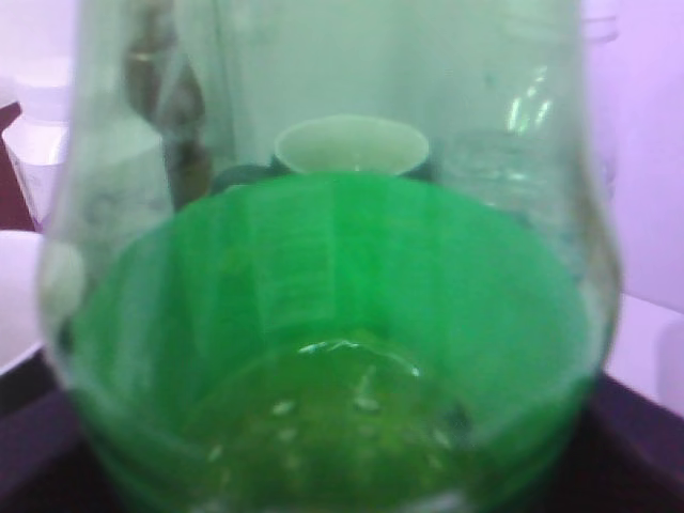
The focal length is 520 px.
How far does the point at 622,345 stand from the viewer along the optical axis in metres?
0.26

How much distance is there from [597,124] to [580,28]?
0.152 feet

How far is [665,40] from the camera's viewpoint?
8.96 inches

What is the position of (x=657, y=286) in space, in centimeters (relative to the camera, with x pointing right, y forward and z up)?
(16.4, 27.7, -2.6)

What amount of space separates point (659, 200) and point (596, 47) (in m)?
0.08

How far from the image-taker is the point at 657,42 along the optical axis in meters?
0.23

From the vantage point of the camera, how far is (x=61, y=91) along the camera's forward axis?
0.709ft

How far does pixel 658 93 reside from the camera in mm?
238

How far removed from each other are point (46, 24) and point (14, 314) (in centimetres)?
38.3

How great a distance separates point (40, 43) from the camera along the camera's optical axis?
487 mm

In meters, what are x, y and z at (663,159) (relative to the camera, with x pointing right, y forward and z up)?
(0.151, 0.250, 0.037)

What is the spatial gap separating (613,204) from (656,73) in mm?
67

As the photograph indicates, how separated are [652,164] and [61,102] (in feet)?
0.88

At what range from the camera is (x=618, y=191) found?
10.54 inches

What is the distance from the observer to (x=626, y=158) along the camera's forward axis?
0.848ft

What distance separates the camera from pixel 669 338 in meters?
0.26

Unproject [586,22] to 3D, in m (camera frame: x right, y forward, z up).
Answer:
(0.110, 0.241, 0.098)

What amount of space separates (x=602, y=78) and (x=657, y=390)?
0.14m
